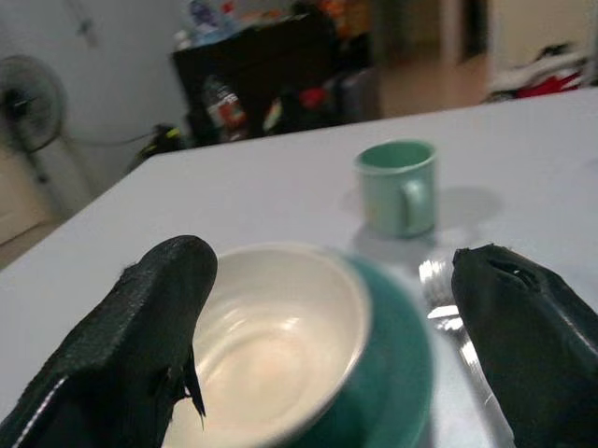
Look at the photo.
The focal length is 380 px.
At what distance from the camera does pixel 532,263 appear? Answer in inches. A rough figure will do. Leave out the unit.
3
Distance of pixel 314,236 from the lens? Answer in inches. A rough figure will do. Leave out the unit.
17
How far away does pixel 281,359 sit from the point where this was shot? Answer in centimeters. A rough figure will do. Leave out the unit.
26
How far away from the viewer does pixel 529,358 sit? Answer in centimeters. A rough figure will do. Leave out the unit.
7
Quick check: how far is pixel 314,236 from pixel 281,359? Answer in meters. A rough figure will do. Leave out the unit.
0.19
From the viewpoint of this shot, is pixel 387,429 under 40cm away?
yes
